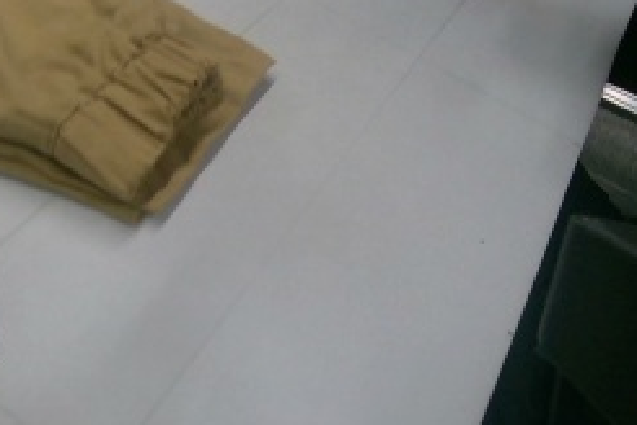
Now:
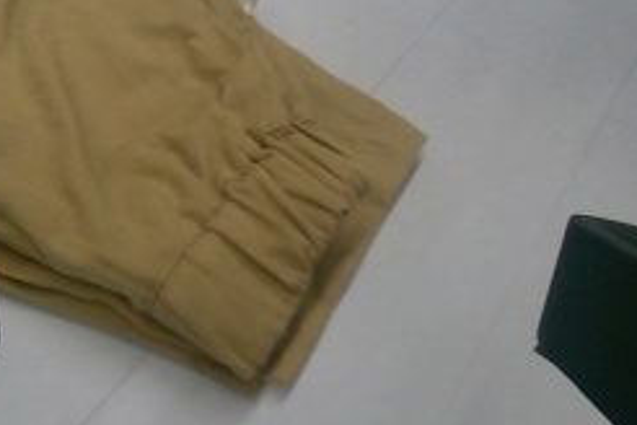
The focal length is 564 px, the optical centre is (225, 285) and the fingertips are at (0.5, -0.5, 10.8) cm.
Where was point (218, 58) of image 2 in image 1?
out of view
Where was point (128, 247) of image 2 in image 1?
[35, 103]
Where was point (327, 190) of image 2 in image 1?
[183, 69]
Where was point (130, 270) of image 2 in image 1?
[36, 115]
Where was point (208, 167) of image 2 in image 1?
[100, 61]
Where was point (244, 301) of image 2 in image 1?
[122, 142]
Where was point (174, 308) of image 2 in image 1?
[69, 143]
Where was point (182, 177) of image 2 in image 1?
[80, 68]
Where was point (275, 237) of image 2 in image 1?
[146, 101]
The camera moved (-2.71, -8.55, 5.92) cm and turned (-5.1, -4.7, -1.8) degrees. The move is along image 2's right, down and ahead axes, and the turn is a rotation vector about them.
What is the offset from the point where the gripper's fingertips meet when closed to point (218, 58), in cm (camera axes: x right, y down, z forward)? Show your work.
In image 1: out of view, so can't triangulate
Depth: about 21.9 cm
Right of the camera = (x - centre x) * depth / focal length = (218 - 225) * 21.9 / 564 = -0.3 cm
Down from the camera = (y - centre y) * depth / focal length = (58 - 285) * 21.9 / 564 = -8.8 cm
From the fingertips = (right, down, depth) - fingertips = (-0.3, -8.8, 21.9) - (0.5, -0.5, 10.8) = (-0.8, -8.3, 11.1) cm
If I closed now, would that point be between the fingertips? no
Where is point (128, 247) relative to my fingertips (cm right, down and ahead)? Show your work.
In image 1: (35, 103)
Lens distortion: small
Without the rotation = (35, 103) rotated by (5.1, 4.7, 1.8) degrees = (86, 46)
Parallax in y = 46 - 247 = -201 px
Pixels from centre = 46 - 285 = -239 px
Depth = (focal length * move down - pixels from centre * move ahead) / parallax = (564 * (-8.55) - (-239) * 5.92) / (-201) = (-4822.2 - (-1414.88)) / (-201) = -3407.32 / (-201) = 17.0 cm
Right of the camera = (x - centre x) * depth / focal length = (128 - 225) * 17.0 / 564 = -2.9 cm
Down from the camera = (y - centre y) * depth / focal length = (247 - 285) * 17.0 / 564 = -1.1 cm
From the fingertips = (right, down, depth) - fingertips = (-2.9, -1.1, 17.0) - (0.5, -0.5, 10.8) = (-3.4, -0.6, 6.2) cm
If I closed now, would that point be between the fingertips? no
